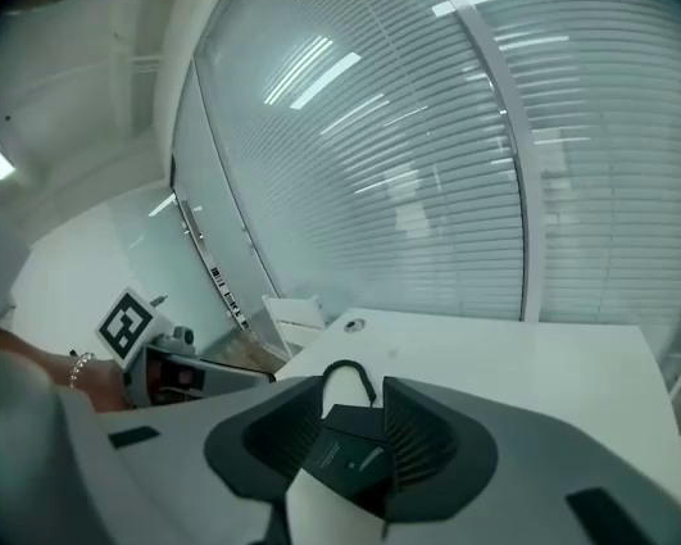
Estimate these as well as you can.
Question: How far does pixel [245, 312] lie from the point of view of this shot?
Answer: Pixel [245, 312] sits about 175.6 cm away.

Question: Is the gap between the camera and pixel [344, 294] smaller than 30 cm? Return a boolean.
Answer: False

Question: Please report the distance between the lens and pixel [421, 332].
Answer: 42.2 cm, roughly.

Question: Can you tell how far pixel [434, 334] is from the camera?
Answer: 40.2 cm or so.

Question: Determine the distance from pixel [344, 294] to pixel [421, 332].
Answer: ~34.9 cm

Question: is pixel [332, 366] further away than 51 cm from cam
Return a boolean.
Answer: False

